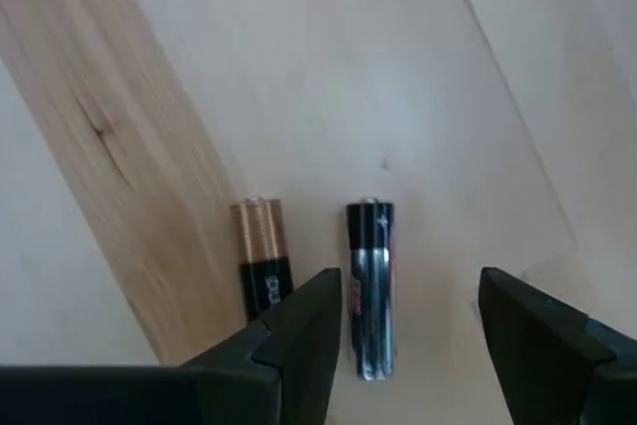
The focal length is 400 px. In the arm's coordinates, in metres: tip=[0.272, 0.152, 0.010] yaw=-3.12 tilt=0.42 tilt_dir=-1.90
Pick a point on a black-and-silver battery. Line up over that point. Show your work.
Black-and-silver battery: pixel (369, 213)
Going straight down, the gripper lands at: (400, 279)
Offset right in the picture ≈ -0.011 m
Offset up in the picture ≈ 0.019 m
Picture right, in the arm's axes = (cos(yaw), sin(yaw)) = (cos(-3.12), sin(-3.12)) = (-1.000, -0.022)
Picture up, in the arm's axes = (-sin(yaw), cos(yaw)) = (0.022, -1.000)
Move = offset right × picture right + offset up × picture up = -0.011 × (-1.000, -0.022) + 0.019 × (0.022, -1.000) = (0.011, -0.019) m
Target = tip + move = (0.272, 0.152) + (0.011, -0.019) = (0.283, 0.133) m
Distance to move = √(0.011² + (-0.019)²) = 0.022 m
Lined up before moving (within 0.02 m)? 0.022 ≥ 0.02, so no
